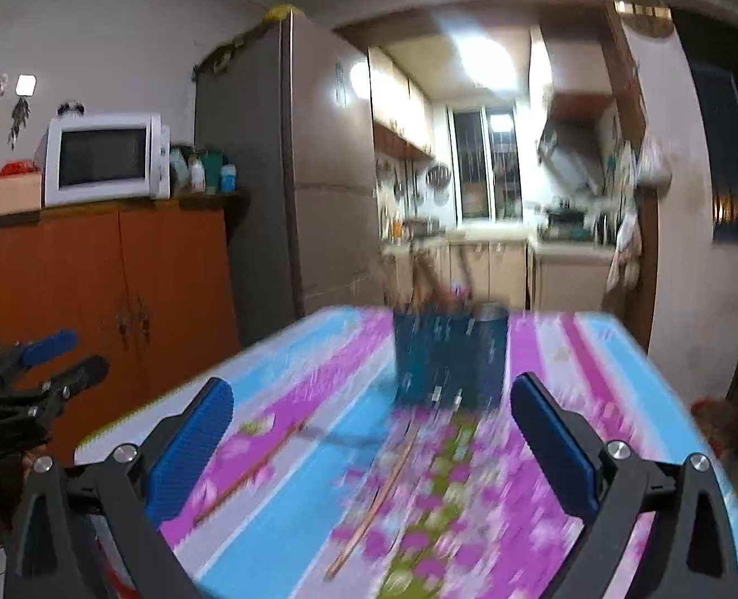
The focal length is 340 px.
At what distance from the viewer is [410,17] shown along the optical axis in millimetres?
1303

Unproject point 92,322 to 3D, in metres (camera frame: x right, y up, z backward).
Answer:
(-0.716, -0.068, -0.666)

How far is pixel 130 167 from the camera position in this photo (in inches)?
28.05

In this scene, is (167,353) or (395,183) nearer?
(167,353)

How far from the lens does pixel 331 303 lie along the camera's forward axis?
124.1 centimetres

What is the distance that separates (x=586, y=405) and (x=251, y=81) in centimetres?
139.0

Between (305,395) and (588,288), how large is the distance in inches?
64.19

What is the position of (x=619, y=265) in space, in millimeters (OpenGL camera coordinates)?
(1199, 149, -1300)

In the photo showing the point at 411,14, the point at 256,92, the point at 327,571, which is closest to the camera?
the point at 327,571

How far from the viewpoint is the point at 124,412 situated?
2.443ft

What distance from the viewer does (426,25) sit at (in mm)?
1376

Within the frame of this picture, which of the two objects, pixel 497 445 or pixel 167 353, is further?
pixel 167 353

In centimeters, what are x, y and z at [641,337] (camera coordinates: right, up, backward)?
(131.8, -19.9, -125.4)

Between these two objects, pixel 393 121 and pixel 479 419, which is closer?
pixel 479 419

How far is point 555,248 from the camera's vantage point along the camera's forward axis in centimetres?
173.3

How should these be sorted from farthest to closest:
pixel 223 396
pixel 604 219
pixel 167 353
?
1. pixel 604 219
2. pixel 167 353
3. pixel 223 396

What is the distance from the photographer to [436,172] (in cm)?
351.8

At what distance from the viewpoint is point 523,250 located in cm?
293.9

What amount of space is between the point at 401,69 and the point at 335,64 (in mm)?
1755

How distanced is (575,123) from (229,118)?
2.169 meters

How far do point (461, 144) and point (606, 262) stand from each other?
100.12 inches

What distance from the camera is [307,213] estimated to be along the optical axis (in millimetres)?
1095

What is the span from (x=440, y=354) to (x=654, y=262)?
4.614ft
